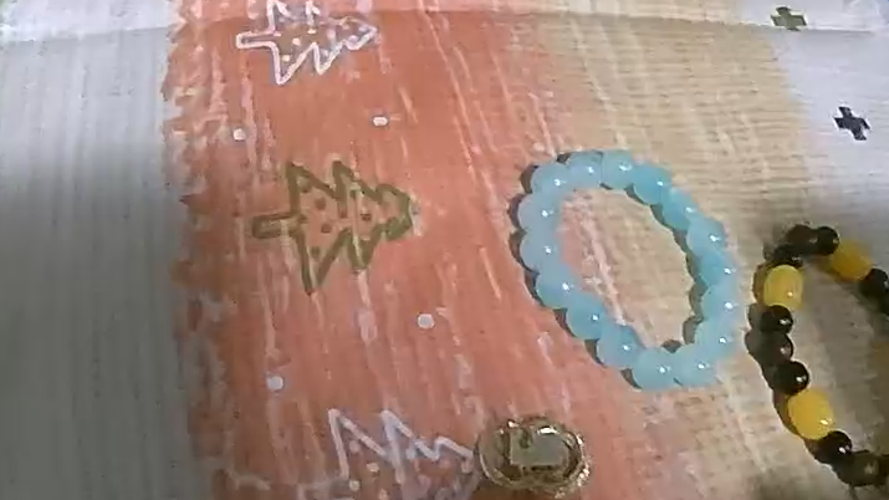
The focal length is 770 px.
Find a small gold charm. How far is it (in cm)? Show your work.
Pixel: (526, 453)
Edges: (478, 444), (589, 464)
Apparent size = √((589 - 478)² + (464 - 444)²) = 113 px
Real size ≈ 2.7 cm
Distance from the camera = focal length · real size / apparent size = 770 · 2.7 / 113 = 18.4 cm
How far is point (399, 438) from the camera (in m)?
0.17
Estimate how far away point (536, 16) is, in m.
0.24
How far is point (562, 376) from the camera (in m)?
0.19
